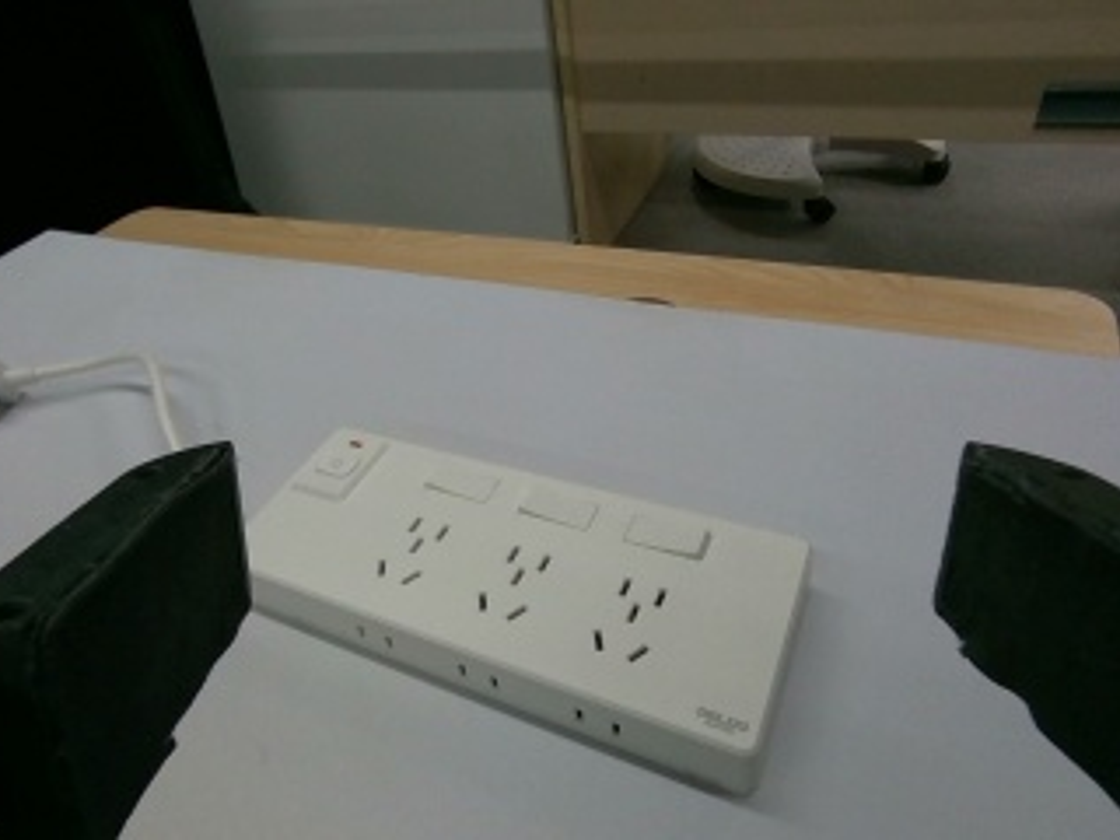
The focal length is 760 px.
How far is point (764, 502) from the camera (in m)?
0.317
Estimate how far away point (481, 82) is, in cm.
151.2
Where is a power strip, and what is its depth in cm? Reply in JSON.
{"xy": [589, 603], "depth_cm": 26.1}
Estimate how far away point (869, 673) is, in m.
0.253
